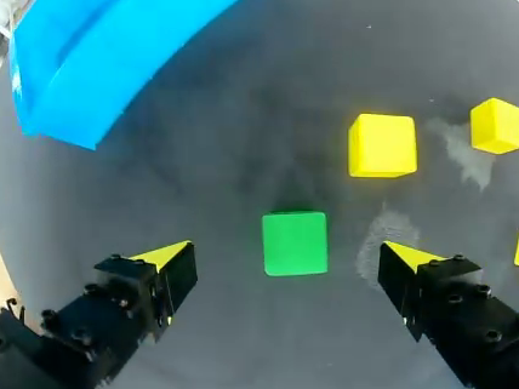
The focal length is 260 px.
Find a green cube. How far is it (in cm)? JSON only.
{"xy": [294, 242], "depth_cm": 11.3}
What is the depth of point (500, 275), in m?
0.130
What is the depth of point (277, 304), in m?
0.134
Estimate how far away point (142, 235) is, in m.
0.142
